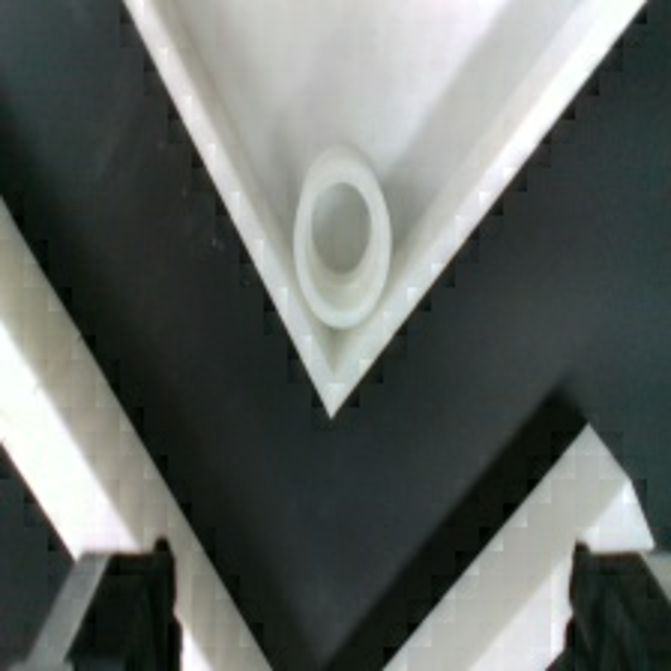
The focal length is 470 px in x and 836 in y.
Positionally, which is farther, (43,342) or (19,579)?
(19,579)

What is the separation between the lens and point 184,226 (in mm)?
182

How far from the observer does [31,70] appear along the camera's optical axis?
17.0cm

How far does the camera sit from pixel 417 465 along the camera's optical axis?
0.204 m

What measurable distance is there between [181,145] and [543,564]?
16.5cm

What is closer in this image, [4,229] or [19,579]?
[4,229]

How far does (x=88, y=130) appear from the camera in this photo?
0.175m

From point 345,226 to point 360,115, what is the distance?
0.024m

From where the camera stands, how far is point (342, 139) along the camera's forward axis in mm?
178

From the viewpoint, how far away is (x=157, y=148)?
177 mm

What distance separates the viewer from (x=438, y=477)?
8.07 inches

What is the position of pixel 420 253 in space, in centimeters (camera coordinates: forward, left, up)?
(15.9, -2.7, 1.5)

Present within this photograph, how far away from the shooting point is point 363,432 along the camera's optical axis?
0.200m

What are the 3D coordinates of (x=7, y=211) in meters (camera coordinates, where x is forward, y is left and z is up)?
(0.178, 0.125, 0.025)

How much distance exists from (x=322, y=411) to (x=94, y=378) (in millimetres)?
89

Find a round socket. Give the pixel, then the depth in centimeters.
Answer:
(339,235), 18.0 centimeters

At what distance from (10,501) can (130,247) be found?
83 millimetres
